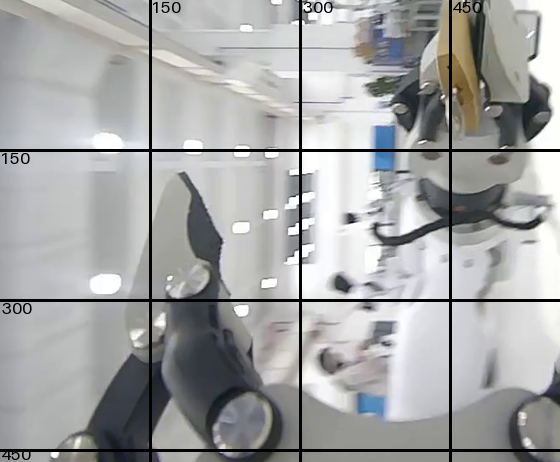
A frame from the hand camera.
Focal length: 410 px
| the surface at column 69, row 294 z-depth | 4.5 m |
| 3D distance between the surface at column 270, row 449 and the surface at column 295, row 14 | 7.2 m |
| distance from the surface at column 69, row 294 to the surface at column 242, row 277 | 2.8 m |
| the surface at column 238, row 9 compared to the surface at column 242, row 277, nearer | The surface at column 238, row 9 |
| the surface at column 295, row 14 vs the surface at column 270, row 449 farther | The surface at column 295, row 14 |
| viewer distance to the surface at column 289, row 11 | 6.4 m |
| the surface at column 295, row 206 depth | 7.2 m |
